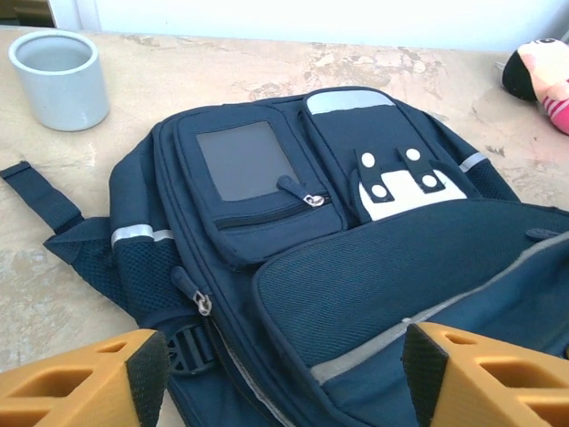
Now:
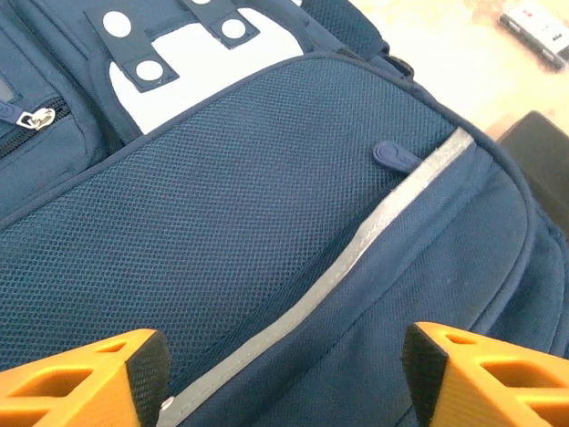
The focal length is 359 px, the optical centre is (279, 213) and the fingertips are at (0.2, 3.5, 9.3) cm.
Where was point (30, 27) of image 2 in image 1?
[314, 148]
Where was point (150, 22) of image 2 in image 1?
[381, 162]
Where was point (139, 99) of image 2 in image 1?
[372, 206]
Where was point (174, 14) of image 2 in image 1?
[394, 161]
